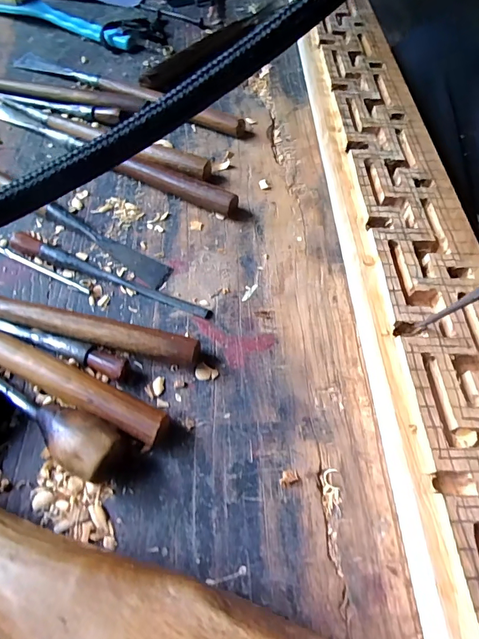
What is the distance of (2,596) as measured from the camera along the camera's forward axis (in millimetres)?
157

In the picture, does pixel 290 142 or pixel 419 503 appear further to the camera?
pixel 290 142

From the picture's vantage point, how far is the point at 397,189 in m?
0.290

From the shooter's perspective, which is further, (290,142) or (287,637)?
(290,142)

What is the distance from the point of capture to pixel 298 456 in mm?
226

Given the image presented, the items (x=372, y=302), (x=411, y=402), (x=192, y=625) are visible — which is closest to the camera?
(x=192, y=625)

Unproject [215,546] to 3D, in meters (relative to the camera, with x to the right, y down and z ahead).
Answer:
(-0.013, 0.111, 0.204)

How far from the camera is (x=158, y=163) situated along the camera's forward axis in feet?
1.016

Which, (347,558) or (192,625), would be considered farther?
(347,558)

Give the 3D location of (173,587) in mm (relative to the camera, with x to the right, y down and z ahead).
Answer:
(-26, 104, 161)

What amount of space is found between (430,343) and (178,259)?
17.1 centimetres

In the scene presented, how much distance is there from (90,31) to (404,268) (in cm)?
42.9

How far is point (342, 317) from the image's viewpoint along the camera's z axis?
0.269m

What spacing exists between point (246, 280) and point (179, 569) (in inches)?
6.74

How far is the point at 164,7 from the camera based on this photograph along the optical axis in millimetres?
464

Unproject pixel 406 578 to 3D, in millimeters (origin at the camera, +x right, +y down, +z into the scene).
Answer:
(80, 124, 205)

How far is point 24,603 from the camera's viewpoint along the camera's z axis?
0.156 m

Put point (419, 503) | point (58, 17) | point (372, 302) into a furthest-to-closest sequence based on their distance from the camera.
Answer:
point (58, 17)
point (372, 302)
point (419, 503)

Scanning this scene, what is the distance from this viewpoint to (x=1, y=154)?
0.324 meters

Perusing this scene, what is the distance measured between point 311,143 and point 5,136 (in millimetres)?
277

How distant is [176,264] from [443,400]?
0.184m

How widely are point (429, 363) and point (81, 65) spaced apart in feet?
1.427

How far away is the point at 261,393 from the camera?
242 mm
